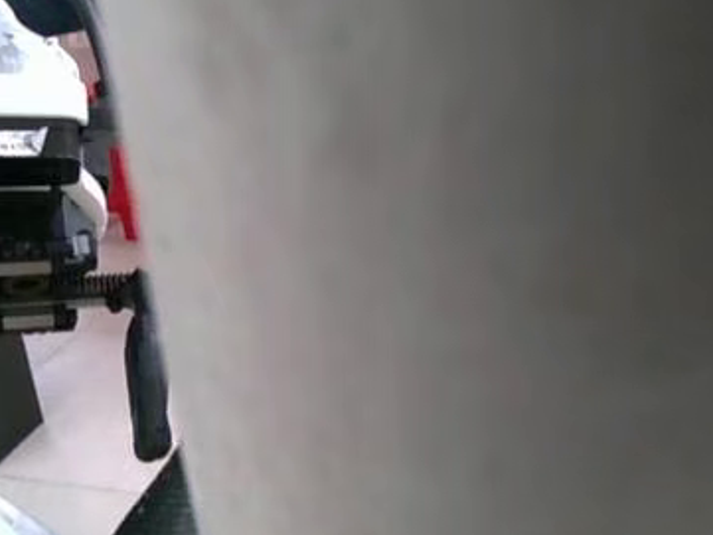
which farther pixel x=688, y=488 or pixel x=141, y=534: Pixel x=141, y=534.
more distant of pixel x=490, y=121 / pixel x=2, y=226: Pixel x=2, y=226.
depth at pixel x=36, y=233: 32.9 cm.
